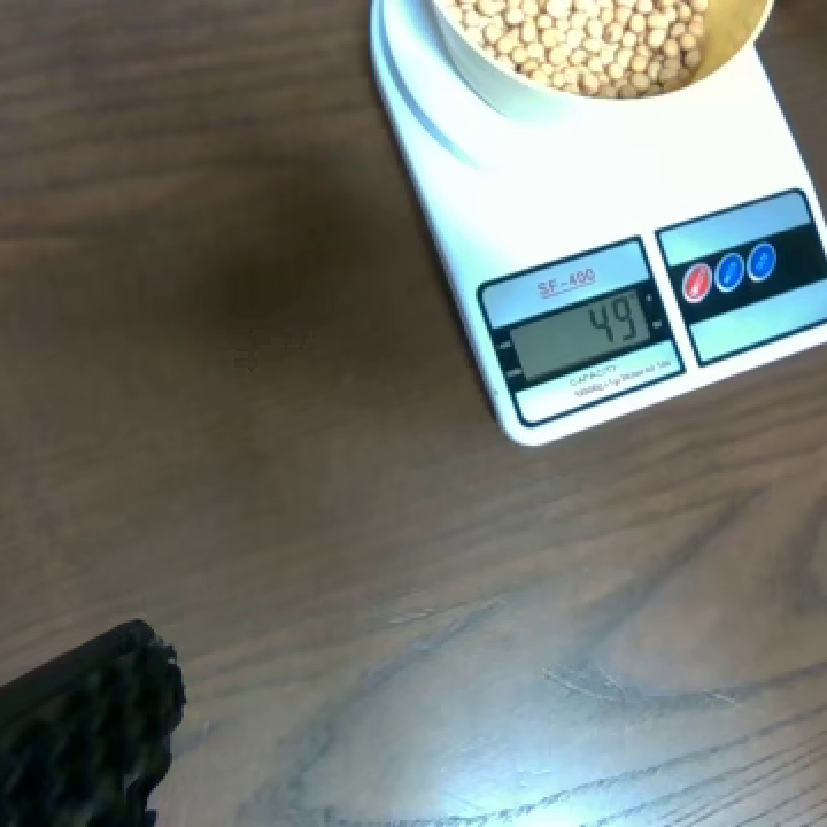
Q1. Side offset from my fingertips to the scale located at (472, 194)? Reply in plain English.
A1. The side offset from the fingertips to the scale located at (472, 194) works out to 18 millimeters left.

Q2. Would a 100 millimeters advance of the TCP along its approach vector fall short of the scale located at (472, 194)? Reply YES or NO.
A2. YES

